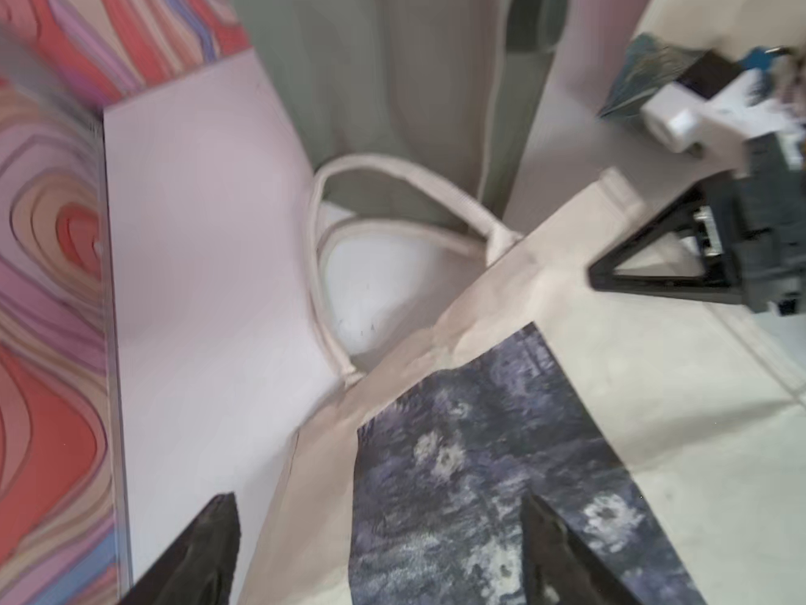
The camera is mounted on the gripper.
Question: Which image half, left or right, should the arm drop a lid in so it is on the other side from the part of the canvas bag at column 633, row 405?
Answer: left

Question: If every pixel's x were replaced by width minus x, which side would the canvas bag at column 633, row 405 land on, right or left?
Answer: left

